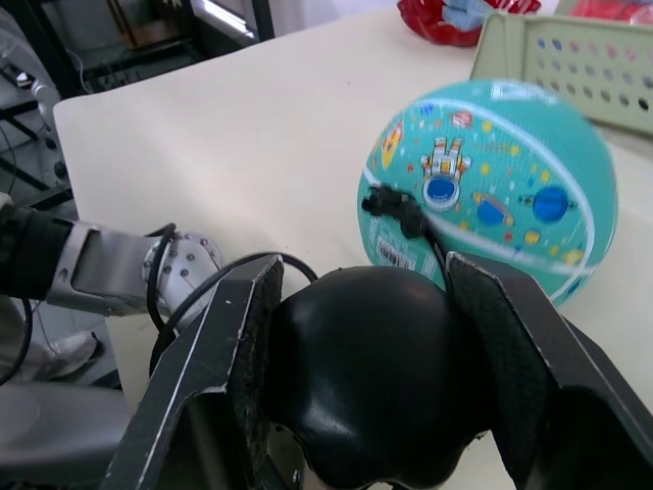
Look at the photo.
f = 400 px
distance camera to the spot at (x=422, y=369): 7.2 centimetres
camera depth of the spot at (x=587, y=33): 41.9 centimetres
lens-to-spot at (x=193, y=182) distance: 47.8 centimetres
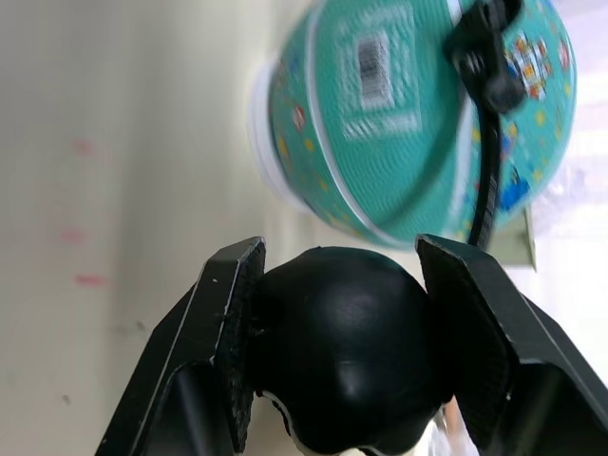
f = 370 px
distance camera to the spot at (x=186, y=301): 6.8 centimetres
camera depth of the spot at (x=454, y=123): 15.5 centimetres
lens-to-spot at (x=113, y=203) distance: 16.2 centimetres
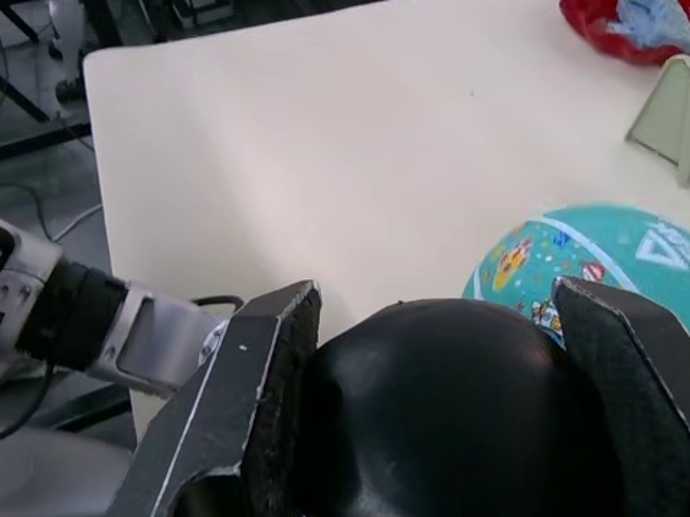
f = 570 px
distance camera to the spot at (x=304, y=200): 54.5 centimetres
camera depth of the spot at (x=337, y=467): 7.2 centimetres
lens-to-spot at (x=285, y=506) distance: 6.9 centimetres
